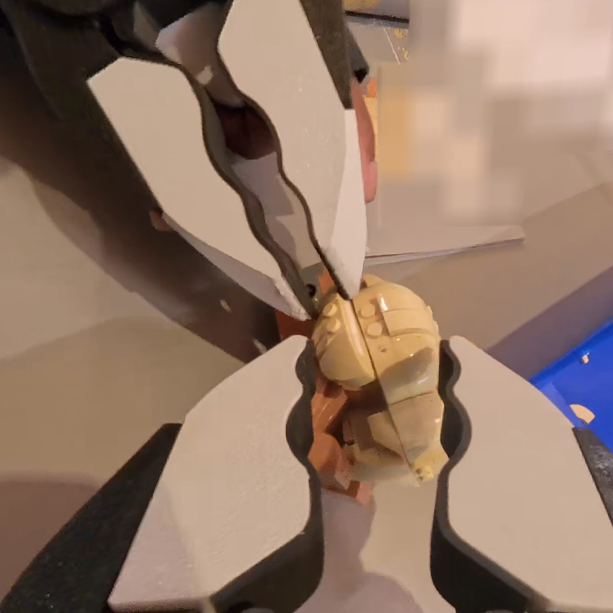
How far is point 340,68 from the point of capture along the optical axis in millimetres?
145

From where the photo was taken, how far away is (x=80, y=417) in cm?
18.7

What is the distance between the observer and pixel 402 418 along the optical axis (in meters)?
0.142

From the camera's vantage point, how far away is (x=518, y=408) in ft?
0.296

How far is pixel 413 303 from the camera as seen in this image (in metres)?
0.148

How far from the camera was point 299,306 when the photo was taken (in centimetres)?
15.7

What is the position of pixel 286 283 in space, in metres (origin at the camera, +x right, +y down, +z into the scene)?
(-0.005, -0.005, 0.154)

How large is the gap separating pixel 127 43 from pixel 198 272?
0.301 ft

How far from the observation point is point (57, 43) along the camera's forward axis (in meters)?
0.158

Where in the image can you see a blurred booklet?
[532, 33]

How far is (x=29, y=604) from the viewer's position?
0.205ft

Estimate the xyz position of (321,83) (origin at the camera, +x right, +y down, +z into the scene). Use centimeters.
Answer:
(0.6, -6.2, 14.6)
